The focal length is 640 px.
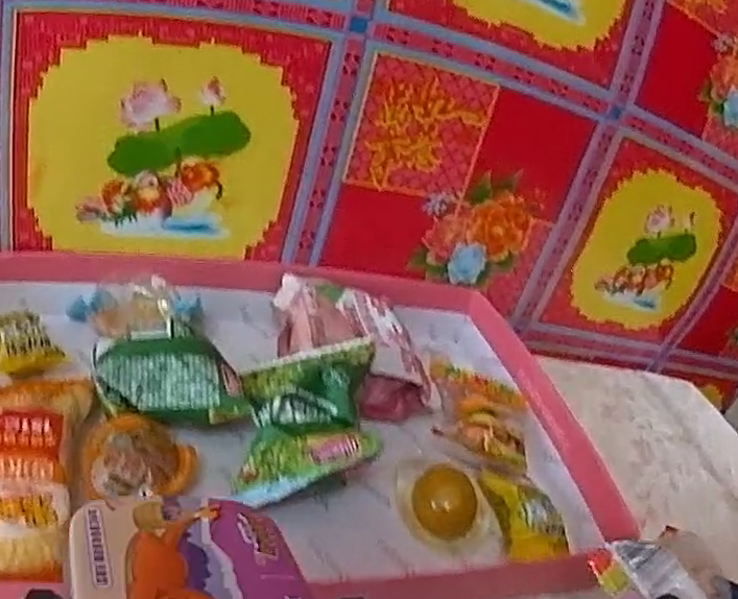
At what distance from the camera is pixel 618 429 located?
13.92 inches

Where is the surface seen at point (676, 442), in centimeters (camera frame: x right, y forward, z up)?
(19.8, 36.4, -7.6)

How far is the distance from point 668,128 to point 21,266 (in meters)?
0.351

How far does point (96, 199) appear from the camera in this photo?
263mm

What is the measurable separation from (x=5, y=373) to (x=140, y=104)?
4.92 inches

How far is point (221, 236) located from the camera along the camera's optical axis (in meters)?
0.295

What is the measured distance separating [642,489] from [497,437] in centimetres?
11.2

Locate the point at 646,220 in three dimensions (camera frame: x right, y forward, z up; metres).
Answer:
(0.173, 0.369, 0.055)

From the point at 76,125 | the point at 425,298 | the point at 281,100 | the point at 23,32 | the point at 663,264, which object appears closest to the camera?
the point at 23,32

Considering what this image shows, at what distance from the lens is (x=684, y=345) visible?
455mm

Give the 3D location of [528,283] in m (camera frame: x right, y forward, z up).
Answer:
(0.095, 0.372, 0.012)

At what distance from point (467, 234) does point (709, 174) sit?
0.577ft

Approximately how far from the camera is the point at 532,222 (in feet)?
1.141

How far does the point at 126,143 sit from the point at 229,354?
0.107 meters

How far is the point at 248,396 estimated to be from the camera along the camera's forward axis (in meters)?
0.242

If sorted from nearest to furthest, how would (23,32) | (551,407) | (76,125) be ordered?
(23,32)
(76,125)
(551,407)

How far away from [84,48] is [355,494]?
208mm

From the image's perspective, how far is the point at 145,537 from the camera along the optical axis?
0.359 ft

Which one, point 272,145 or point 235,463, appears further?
point 272,145

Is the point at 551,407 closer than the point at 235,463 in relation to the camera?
No

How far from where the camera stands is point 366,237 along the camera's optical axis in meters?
0.322

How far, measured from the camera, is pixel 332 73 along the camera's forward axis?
0.270 metres

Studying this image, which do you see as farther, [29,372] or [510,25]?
[510,25]
